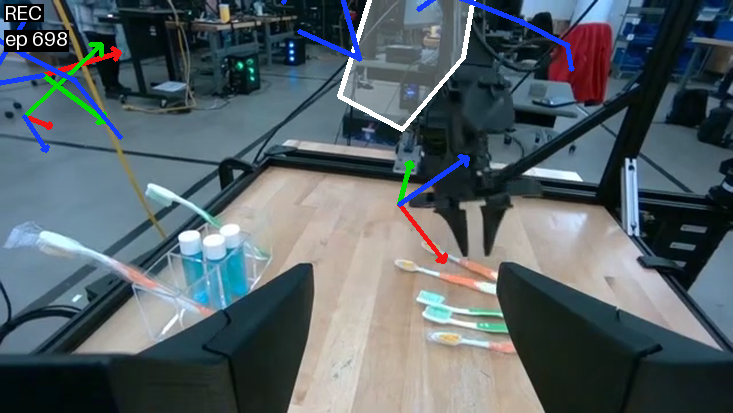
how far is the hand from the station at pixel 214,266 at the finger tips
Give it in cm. Approx. 35.4 cm
